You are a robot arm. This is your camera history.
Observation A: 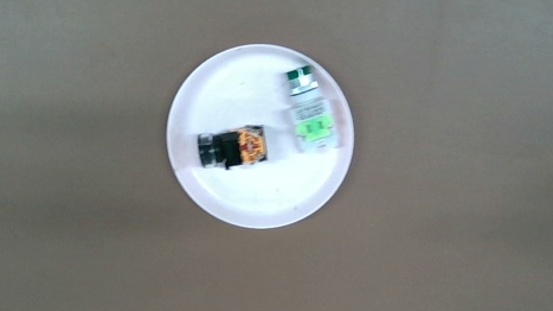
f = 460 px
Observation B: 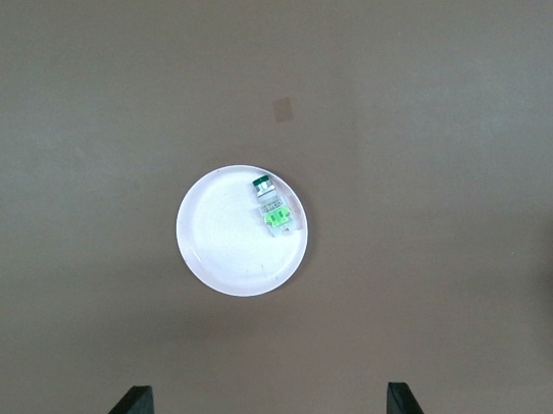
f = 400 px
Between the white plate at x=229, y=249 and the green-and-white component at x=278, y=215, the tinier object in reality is the green-and-white component.
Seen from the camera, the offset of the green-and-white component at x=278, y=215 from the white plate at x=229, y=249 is 7.1 centimetres right, 4.6 centimetres up and 3.7 centimetres back.
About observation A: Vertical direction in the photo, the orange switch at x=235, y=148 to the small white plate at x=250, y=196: down.
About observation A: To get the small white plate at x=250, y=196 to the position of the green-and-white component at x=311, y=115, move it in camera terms 6.0 centimetres right, 7.6 centimetres up and 5.5 centimetres back.
